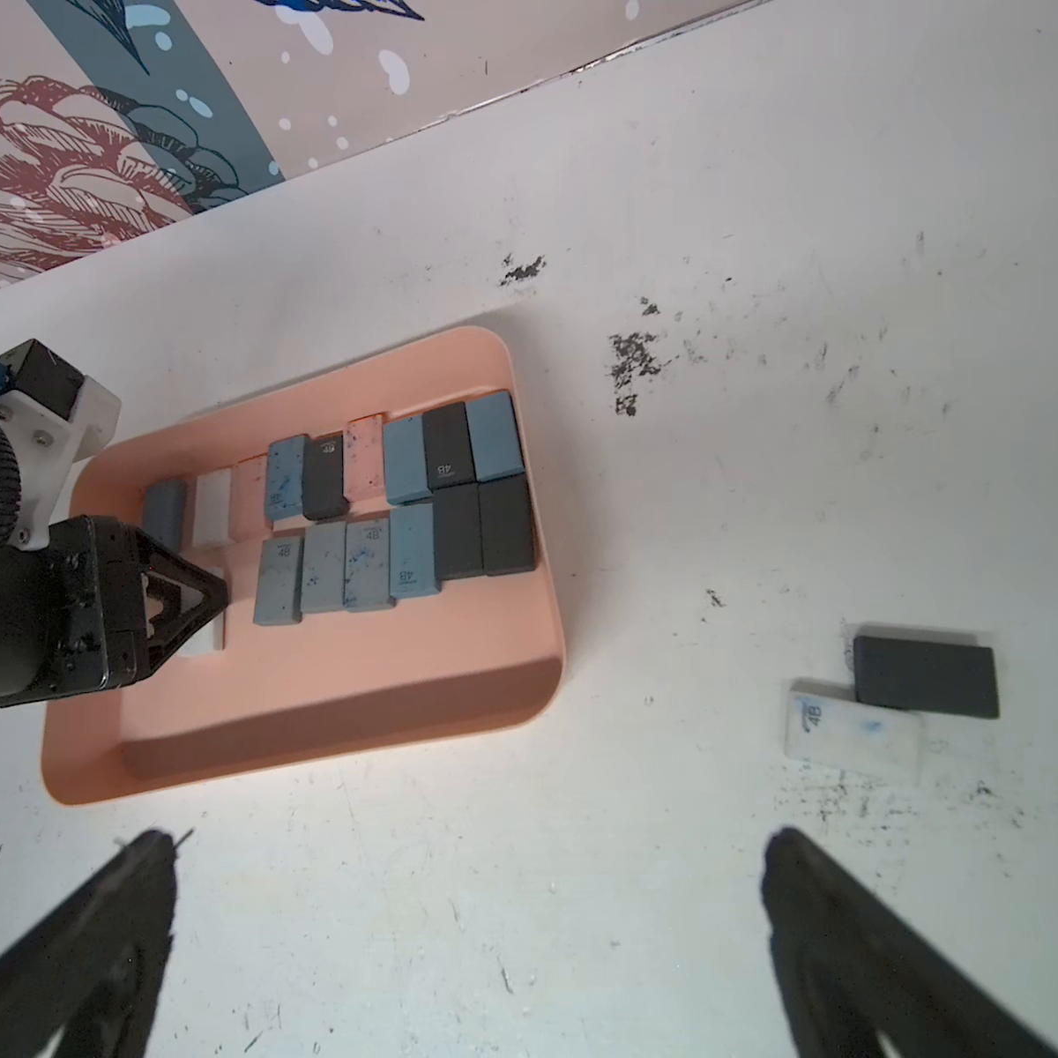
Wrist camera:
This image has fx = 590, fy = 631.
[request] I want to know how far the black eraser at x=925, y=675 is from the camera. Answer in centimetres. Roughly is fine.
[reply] It's about 23 cm away.
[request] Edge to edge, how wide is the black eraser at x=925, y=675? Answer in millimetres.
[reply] roughly 27 mm
